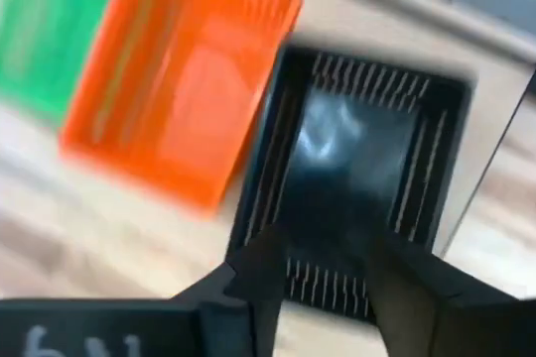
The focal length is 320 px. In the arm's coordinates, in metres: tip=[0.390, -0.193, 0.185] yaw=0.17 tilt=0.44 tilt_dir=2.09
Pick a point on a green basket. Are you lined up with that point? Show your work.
Green basket: pixel (32, 34)
Going straight down, the gripper lands at: (335, 213)
Error right in the picture ≈ -0.246 m
Error up in the picture ≈ 0.145 m
Picture right, in the arm's axes = (cos(yaw), sin(yaw)) = (cos(0.17), sin(0.17)) = (0.986, 0.169)
Picture up, in the arm's axes = (-sin(yaw), cos(yaw)) = (-0.169, 0.986)
Move = error right × picture right + error up × picture up = -0.246 × (0.986, 0.169) + 0.145 × (-0.169, 0.986) = (-0.267, 0.101) m
Target = tip + move = (0.390, -0.193) + (-0.267, 0.101) = (0.123, -0.092) m
Distance to move = √((-0.267)² + 0.101²) = 0.285 m
Lined up (within 0.02 m)? 0.285 ≥ 0.02, so no
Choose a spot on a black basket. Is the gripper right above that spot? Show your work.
Black basket: pixel (301, 193)
Going straight down, the gripper lands at: (335, 213)
Error right in the picture ≈ -0.028 m
Error up in the picture ≈ 0.015 m
Picture right, in the arm's axes = (cos(yaw), sin(yaw)) = (cos(0.17), sin(0.17)) = (0.986, 0.169)
Picture up, in the arm's axes = (-sin(yaw), cos(yaw)) = (-0.169, 0.986)
Move = error right × picture right + error up × picture up = -0.028 × (0.986, 0.169) + 0.015 × (-0.169, 0.986) = (-0.030, 0.010) m
Target = tip + move = (0.390, -0.193) + (-0.030, 0.010) = (0.360, -0.183) m
Distance to move = √((-0.030)² + 0.010²) = 0.032 m
Lined up (within 0.02 m)? 0.032 ≥ 0.02, so no
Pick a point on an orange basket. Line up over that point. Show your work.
Orange basket: pixel (160, 122)
Going straight down, the gripper lands at: (335, 213)
Error right in the picture ≈ -0.143 m
Error up in the picture ≈ 0.073 m
Picture right, in the arm's axes = (cos(yaw), sin(yaw)) = (cos(0.17), sin(0.17)) = (0.986, 0.169)
Picture up, in the arm's axes = (-sin(yaw), cos(yaw)) = (-0.169, 0.986)
Move = error right × picture right + error up × picture up = -0.143 × (0.986, 0.169) + 0.073 × (-0.169, 0.986) = (-0.153, 0.048) m
Target = tip + move = (0.390, -0.193) + (-0.153, 0.048) = (0.237, -0.145) m
Distance to move = √((-0.153)² + 0.048²) = 0.160 m
Lined up to begin with (within 0.02 m)? 0.160 ≥ 0.02, so no
